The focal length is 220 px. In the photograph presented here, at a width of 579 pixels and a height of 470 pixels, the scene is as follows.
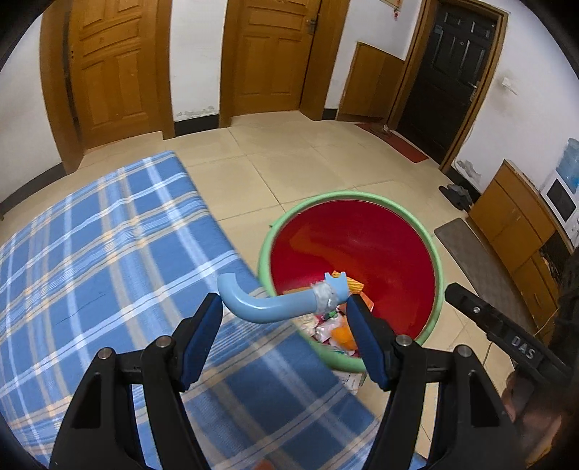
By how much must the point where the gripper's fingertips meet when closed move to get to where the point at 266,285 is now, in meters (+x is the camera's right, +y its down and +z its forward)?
(-0.020, 0.012, 0.089)

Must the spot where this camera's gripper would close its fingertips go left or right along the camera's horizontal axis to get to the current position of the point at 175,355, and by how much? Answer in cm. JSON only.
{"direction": "left", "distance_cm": 4.1}

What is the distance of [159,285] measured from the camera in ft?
0.568

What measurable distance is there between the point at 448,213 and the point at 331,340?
1478mm

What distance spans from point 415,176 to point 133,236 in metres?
1.899

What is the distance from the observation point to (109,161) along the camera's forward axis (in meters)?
1.158

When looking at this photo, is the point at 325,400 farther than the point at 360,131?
No

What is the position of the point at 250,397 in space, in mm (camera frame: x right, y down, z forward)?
(-26, 114, 130)

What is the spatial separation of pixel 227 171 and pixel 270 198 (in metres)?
0.329

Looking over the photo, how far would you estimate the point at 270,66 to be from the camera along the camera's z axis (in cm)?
149.7

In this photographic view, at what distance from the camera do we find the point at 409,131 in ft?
6.892

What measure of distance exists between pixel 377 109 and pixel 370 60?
25.37 inches

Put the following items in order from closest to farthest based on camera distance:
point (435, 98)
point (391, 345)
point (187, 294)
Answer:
1. point (391, 345)
2. point (187, 294)
3. point (435, 98)

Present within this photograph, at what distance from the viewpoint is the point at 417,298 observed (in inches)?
11.06

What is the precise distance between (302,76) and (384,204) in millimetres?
2073

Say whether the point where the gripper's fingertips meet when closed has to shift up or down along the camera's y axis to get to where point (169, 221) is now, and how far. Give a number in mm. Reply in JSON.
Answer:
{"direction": "up", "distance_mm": 55}

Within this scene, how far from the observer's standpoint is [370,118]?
212.8cm

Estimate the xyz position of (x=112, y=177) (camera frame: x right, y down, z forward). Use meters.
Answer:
(-0.269, -0.095, 0.255)

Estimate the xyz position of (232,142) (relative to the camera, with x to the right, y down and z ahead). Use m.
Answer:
(-0.380, -0.670, 1.409)

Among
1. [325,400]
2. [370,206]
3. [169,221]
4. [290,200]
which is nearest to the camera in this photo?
[325,400]

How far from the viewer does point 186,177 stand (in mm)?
269

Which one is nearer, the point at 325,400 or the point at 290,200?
the point at 325,400

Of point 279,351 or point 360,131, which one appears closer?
point 279,351

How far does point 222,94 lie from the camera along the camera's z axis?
4.404ft

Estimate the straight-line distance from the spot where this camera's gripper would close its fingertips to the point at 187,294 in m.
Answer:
0.096

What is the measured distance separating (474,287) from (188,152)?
1959mm

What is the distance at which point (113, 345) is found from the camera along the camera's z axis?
0.130 m
